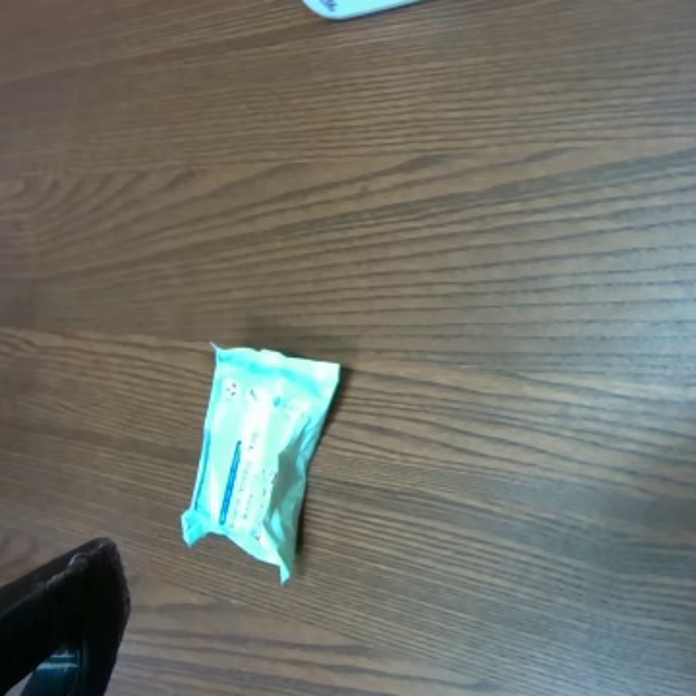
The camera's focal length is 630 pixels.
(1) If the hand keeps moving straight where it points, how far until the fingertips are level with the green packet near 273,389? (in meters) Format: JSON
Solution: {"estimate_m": 0.25}
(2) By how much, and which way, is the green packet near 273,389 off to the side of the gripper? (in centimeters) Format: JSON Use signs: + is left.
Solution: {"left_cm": 9}
